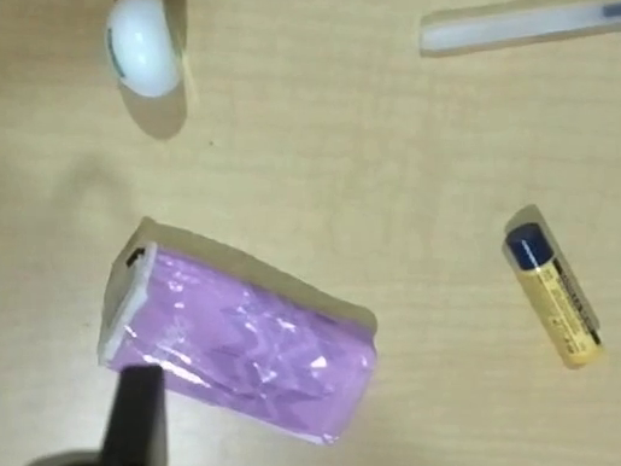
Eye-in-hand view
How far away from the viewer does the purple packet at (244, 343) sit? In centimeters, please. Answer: Around 37.7 cm.
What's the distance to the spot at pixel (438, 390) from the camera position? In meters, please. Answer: 0.418 m or so.
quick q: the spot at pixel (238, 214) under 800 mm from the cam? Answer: yes
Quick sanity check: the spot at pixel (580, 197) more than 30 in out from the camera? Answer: no
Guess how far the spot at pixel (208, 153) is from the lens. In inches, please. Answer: Close to 14.8 in.
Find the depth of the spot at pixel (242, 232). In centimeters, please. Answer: Depth: 38.6 cm.
